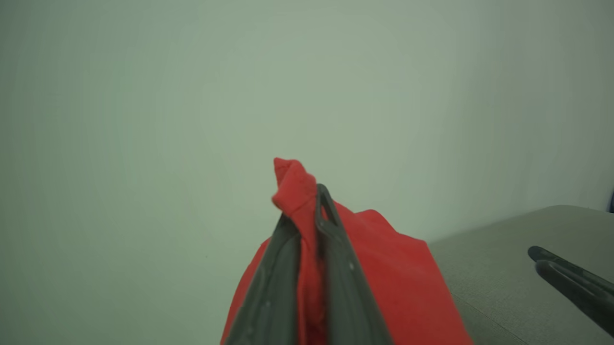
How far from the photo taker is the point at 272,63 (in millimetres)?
465

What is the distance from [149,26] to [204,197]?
31.7cm

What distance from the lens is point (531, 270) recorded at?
547mm

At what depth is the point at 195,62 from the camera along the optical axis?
414mm

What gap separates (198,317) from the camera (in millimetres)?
528

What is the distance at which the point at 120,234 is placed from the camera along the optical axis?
434mm

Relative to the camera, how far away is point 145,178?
432 millimetres

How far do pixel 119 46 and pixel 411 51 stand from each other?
0.63m

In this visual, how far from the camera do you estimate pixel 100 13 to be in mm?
341

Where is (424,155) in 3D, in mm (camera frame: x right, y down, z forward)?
(348, -80, 693)

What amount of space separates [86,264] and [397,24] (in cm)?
84.8

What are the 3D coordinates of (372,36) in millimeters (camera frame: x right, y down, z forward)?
(149, -340, 530)

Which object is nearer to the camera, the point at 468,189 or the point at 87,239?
the point at 87,239

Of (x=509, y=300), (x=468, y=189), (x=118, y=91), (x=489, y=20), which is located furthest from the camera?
(x=468, y=189)

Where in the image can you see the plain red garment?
[398, 268]

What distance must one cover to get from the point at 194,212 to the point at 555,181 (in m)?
1.53

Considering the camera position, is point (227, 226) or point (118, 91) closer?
point (118, 91)

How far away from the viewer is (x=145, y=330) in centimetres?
48.5
